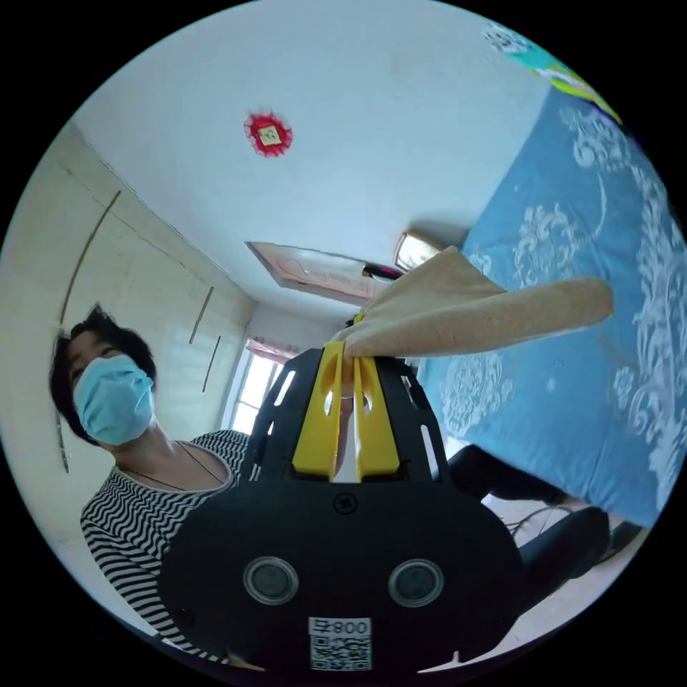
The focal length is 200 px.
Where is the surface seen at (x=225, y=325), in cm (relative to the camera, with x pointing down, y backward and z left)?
(-51.0, -415.1, 281.5)

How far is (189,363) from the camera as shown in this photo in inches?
131.32

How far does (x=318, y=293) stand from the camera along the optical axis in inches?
137.75

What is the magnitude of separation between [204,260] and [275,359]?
2.757m

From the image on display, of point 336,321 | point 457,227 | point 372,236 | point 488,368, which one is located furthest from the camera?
point 336,321

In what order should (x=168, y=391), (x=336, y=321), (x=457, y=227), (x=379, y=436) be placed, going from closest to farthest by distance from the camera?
(x=379, y=436) < (x=457, y=227) < (x=168, y=391) < (x=336, y=321)

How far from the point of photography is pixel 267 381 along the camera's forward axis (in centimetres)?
492.7

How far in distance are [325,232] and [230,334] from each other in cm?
378.4

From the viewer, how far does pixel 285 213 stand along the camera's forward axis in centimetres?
166.4

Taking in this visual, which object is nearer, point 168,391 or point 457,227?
point 457,227

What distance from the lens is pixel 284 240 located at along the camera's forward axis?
2.137m

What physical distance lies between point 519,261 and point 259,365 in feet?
17.831

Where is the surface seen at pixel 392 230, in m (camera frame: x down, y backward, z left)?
(-1.016, -1.541, -0.391)

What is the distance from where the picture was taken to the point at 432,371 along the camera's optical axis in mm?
1381

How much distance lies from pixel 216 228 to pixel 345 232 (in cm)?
183.5

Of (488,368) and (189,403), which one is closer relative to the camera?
(488,368)

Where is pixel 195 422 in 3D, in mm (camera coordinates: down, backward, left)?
(1708, -3699, 3484)

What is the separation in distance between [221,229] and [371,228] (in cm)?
201.1

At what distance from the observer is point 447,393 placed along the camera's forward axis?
105.9 cm

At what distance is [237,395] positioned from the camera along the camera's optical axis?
494.3cm

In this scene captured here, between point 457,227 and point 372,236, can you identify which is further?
point 372,236

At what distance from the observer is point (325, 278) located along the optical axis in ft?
9.886

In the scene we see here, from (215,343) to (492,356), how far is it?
483.1cm
